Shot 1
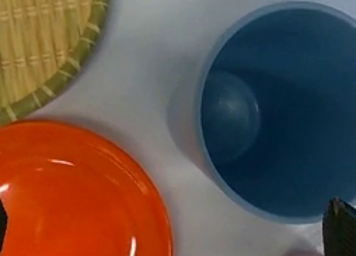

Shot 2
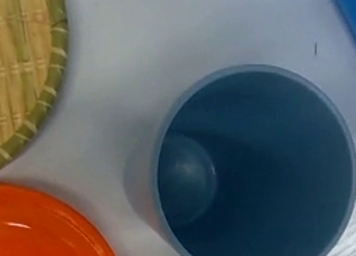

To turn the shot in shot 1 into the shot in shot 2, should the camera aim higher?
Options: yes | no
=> yes
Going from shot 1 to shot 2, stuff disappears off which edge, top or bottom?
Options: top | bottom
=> bottom
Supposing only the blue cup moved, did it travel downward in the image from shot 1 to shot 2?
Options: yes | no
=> yes
